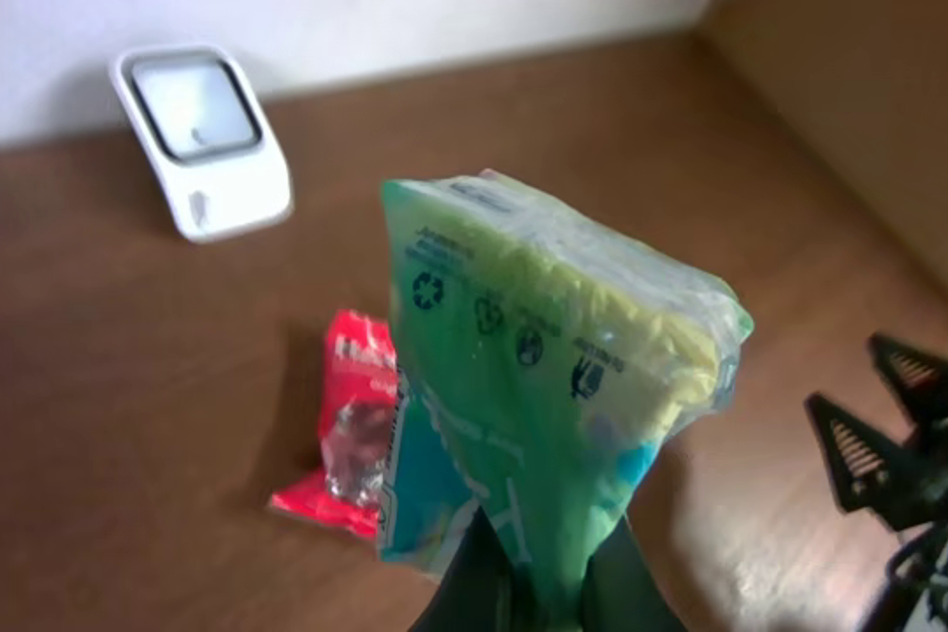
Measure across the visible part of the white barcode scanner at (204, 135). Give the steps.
True size ≈ 9.0 cm
Edge pixels: (149, 160), (261, 110)
Apparent size = √((261 − 149)² + (160 − 110)²) = 123 px
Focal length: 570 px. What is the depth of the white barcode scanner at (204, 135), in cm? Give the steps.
Depth = focal length × true size / apparent size = 570 × 9.0 / 123 = 41.7 cm
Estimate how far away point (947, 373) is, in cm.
40.9
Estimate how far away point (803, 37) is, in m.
0.878
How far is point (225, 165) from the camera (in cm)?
42.8
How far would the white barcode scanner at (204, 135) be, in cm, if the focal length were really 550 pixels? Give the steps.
Depth = focal length × true size / apparent size = 550 × 9.0 / 123 = 40.2 cm
